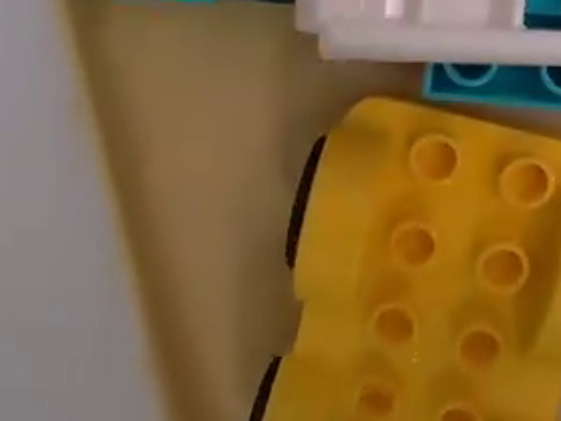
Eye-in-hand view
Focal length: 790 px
The distance from the brown tray at (x=200, y=111) to pixel (x=491, y=242) is 7 cm.
From the viewpoint of this photo, the brown tray at (x=200, y=111) is 17 cm away.
The distance from the camera to pixel (x=169, y=214) is 18 cm.
Pixel (x=169, y=214) and pixel (x=59, y=252) are 3 cm apart.
The vector from pixel (x=139, y=216) to pixel (x=278, y=61) has a length of 5 cm.
From where the picture was taken, pixel (x=491, y=242) is about 14 cm away.
As far as I can tell, pixel (x=59, y=252) is 19 cm from the camera.
